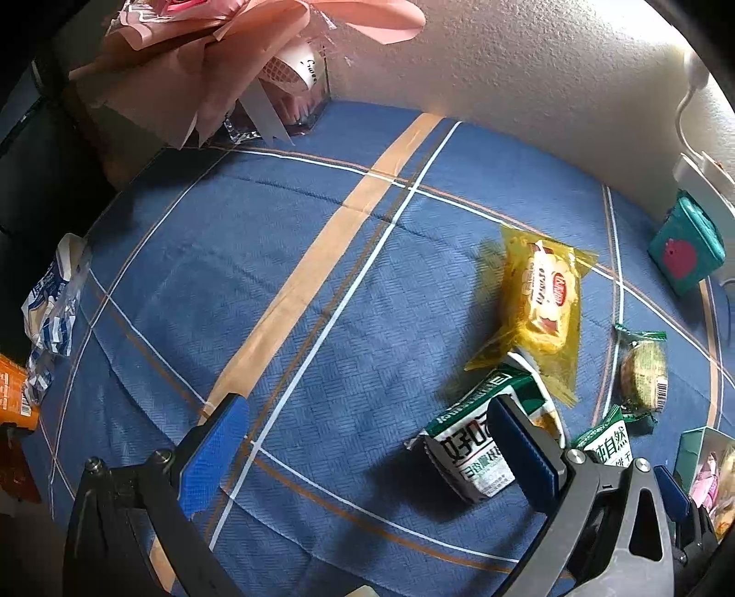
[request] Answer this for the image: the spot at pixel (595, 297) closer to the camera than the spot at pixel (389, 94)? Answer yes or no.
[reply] Yes.
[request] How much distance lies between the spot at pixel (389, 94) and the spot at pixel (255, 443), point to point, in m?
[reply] Around 0.394m.
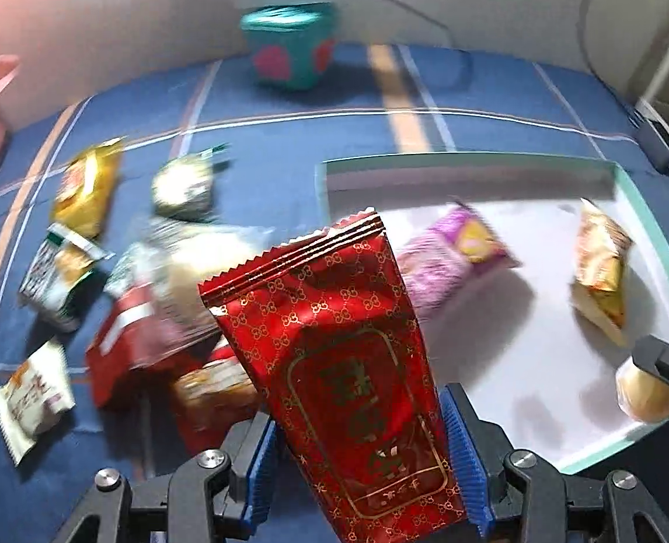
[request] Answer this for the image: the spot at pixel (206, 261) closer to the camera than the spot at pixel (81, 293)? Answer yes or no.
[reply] Yes.
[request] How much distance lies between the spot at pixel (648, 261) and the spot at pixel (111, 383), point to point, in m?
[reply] Around 0.436m.
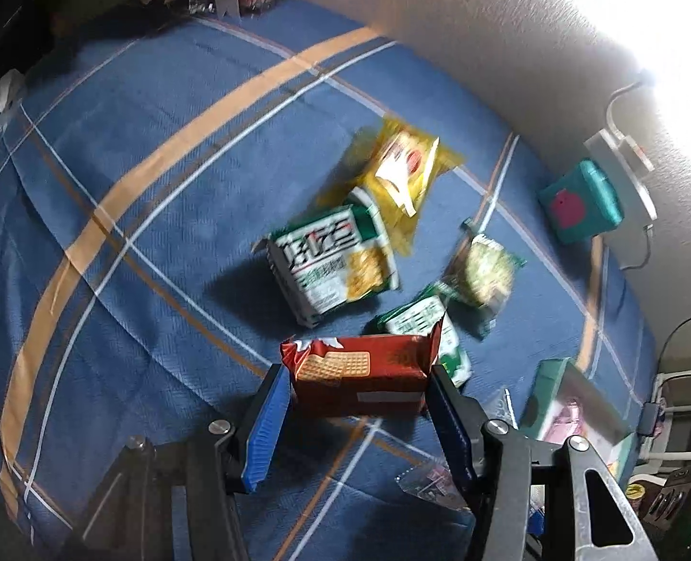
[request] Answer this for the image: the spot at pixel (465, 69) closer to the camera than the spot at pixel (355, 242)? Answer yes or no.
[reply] No.
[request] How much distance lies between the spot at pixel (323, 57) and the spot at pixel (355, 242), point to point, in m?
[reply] Around 0.232m.
